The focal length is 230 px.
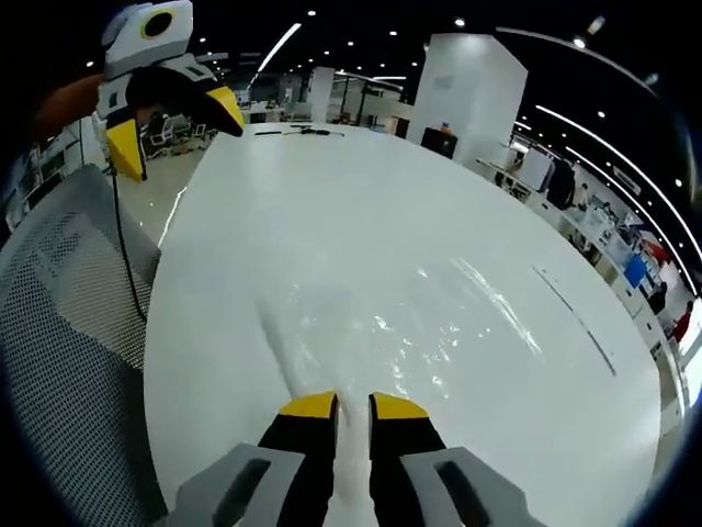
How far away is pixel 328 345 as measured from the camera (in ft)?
0.57

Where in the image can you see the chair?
(66, 331)

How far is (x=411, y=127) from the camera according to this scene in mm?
2437

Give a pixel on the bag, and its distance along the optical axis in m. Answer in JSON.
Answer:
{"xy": [406, 331], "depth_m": 0.199}

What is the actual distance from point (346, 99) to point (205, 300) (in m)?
6.78

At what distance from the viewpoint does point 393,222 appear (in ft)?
1.13

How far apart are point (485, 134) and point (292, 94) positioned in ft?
16.31

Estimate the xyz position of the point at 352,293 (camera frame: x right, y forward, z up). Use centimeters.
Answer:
(0.1, 22.0, -1.0)

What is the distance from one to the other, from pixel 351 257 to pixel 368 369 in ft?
0.44

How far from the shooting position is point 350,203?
36.8cm

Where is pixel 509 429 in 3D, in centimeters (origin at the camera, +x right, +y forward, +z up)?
(13.5, 13.4, -12.5)

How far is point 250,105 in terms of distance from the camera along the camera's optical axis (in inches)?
138.86

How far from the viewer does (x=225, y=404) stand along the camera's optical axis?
0.12 metres

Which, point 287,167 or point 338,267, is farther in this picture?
point 287,167

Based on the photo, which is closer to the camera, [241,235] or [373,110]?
[241,235]

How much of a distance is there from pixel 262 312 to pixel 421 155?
1.06 m

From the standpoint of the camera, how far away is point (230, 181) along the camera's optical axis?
37.6 centimetres

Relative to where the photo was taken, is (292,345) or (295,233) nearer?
(292,345)

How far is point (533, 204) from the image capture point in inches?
61.74
